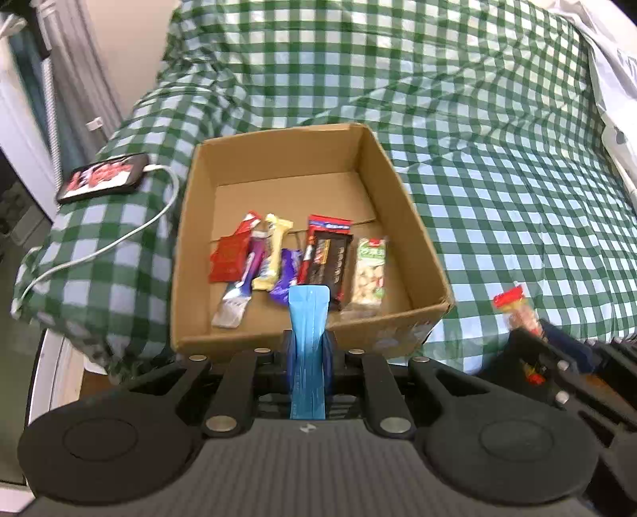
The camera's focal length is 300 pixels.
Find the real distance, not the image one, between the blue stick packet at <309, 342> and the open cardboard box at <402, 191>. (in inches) Roughly 10.9 inches
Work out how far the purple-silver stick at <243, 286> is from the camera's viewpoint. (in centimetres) Roughly 38.1 centimetres
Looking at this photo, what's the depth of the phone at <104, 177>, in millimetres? Roughly 333 millimetres
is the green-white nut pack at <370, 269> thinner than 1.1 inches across No
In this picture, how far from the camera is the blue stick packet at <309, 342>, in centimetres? Roughly 14.1 centimetres
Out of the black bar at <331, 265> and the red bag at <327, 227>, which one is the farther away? The red bag
